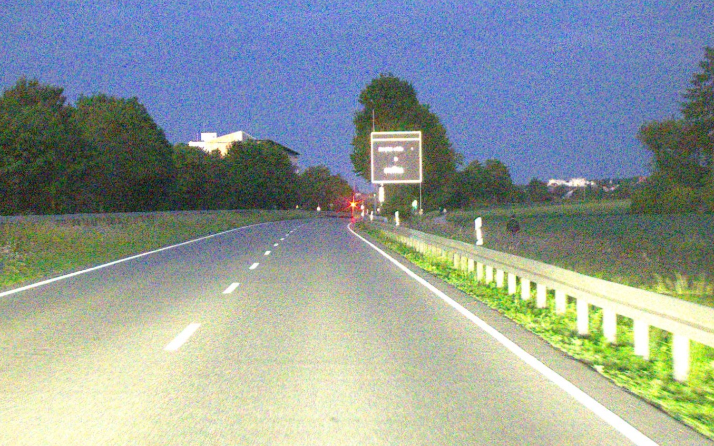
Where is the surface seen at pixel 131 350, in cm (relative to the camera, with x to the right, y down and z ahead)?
(-234, 132, 1868)

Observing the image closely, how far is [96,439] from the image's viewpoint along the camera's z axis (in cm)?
1168

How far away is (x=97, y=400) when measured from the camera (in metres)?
13.9

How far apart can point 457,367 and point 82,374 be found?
3520 mm

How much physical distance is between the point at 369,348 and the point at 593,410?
588 cm

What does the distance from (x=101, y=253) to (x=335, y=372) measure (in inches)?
1183

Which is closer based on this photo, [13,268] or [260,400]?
[260,400]

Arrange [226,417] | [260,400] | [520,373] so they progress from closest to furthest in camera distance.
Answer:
[226,417] < [260,400] < [520,373]

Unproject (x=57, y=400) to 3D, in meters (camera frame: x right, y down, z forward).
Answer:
(-2.32, 1.37, 13.99)

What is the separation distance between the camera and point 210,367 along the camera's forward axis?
55.2 ft

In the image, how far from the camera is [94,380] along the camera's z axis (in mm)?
15556

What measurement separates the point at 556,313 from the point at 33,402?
1229 cm

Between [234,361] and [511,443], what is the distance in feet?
20.9

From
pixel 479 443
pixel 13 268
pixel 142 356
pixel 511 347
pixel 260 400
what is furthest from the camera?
pixel 13 268

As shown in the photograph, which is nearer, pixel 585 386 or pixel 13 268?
pixel 585 386

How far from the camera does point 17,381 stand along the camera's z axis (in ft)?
50.3

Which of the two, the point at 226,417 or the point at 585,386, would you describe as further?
the point at 585,386

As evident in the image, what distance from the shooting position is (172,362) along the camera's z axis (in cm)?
1738

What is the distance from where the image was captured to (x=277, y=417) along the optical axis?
13.0 m

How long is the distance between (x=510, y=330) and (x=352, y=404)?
8.05 metres

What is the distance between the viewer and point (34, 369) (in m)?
16.4

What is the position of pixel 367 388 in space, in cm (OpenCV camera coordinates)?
(8, 137, 1496)

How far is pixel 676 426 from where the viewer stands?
12.6m
